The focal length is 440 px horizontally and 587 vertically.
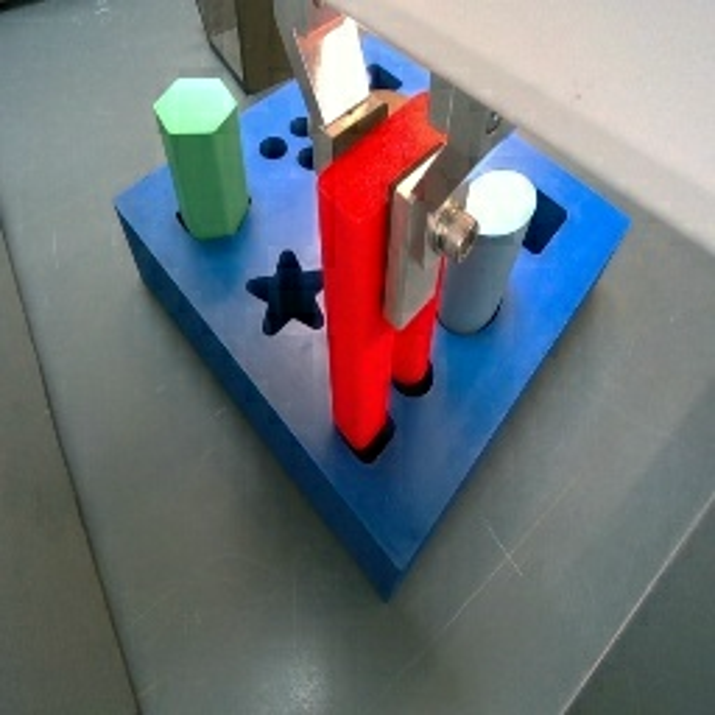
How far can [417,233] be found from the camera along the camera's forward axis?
0.115m

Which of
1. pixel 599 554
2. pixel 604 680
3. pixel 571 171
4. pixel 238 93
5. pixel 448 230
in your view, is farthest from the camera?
pixel 238 93

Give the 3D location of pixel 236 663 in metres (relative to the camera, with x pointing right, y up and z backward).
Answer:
(-0.053, -0.106, -0.203)

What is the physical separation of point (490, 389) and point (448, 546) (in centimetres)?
6.7

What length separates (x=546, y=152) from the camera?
0.383 meters

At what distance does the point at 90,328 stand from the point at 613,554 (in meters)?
0.326

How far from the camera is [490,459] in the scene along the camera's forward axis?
25.4 cm

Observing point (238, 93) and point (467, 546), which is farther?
point (238, 93)

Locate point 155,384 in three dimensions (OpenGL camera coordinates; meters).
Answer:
(-0.118, -0.011, -0.265)

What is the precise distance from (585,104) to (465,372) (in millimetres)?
162

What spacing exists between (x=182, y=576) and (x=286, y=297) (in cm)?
12.4

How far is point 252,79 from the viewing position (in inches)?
15.42

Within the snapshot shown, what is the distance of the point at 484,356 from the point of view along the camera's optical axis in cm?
22.4

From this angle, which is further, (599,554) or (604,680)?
(599,554)

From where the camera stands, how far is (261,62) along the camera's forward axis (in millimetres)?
387

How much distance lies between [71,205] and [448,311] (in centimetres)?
28.8

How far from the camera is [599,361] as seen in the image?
0.288 m

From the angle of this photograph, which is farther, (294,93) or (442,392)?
(294,93)

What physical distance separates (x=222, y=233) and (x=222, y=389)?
7.0cm

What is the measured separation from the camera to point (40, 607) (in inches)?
7.28

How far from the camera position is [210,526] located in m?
0.230

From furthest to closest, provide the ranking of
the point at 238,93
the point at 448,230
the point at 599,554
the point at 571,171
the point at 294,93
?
the point at 238,93 → the point at 571,171 → the point at 294,93 → the point at 599,554 → the point at 448,230

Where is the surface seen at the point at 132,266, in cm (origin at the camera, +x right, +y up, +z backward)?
(-15.1, 4.9, -30.3)
